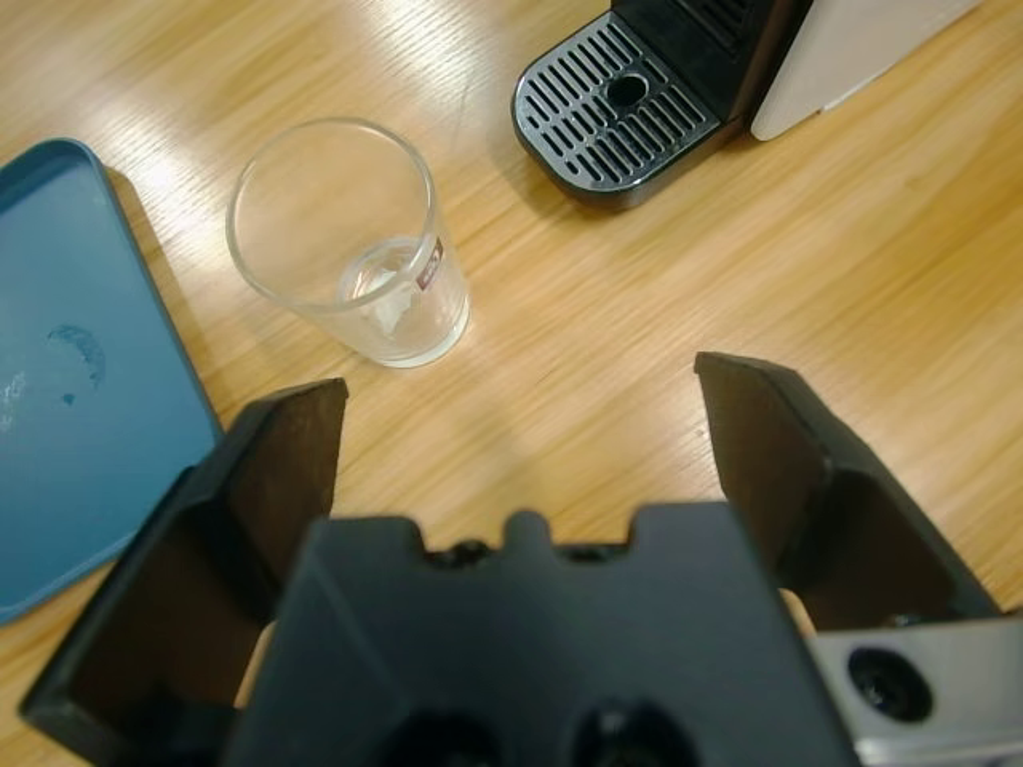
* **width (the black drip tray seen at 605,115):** 7.6 centimetres
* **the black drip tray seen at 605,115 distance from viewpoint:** 22.1 centimetres
